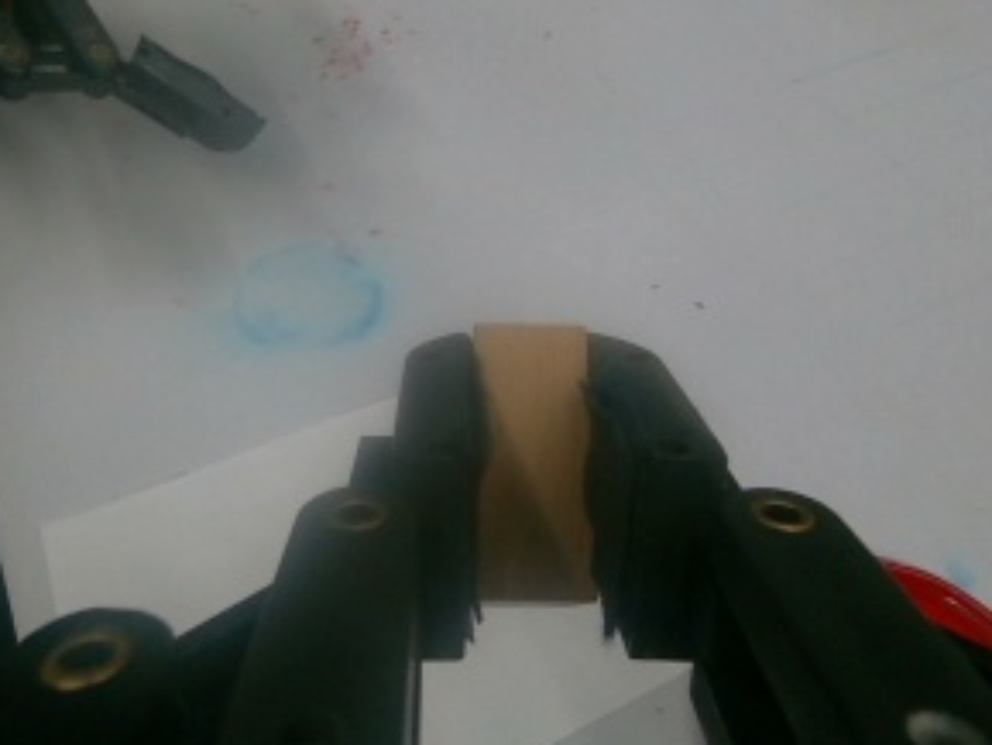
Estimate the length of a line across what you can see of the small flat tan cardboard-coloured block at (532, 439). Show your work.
True size ≈ 3.7 cm
Endpoints: (529, 323), (537, 601)
Size in pixels = √((537 - 529)² + (601 - 323)²) = 278 px
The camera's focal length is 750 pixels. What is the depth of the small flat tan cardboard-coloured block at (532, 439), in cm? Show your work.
Depth = focal length × true size / size in pixels = 750 × 3.7 / 278 = 10.0 cm
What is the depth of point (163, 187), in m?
0.27
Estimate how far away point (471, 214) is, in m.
0.27
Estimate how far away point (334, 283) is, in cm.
25.2
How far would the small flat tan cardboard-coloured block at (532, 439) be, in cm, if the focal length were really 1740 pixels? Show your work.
Depth = focal length × true size / size in pixels = 1740 × 3.7 / 278 = 23.2 cm
